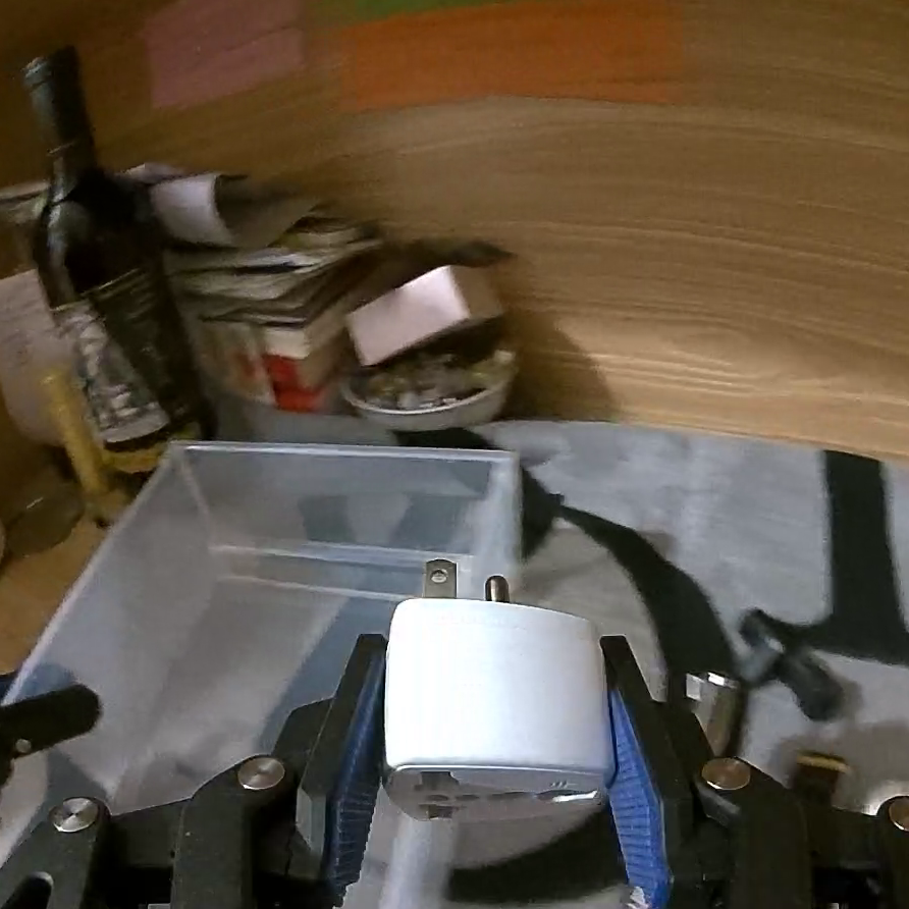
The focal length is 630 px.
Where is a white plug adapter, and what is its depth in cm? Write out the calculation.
Position in the image: (494, 693)
Edge pixels: (384, 709), (607, 709)
Span in pixels = 607 − 384 = 223 px
Actual span ≈ 3.5 cm
Depth = focal length × actual span ÷ span in pixels = 630 × 3.5 ÷ 223 = 9.9 cm
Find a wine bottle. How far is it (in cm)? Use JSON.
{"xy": [98, 248], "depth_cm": 25.6}
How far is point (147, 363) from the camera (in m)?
0.30
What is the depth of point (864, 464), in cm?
32.6
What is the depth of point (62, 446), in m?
0.44
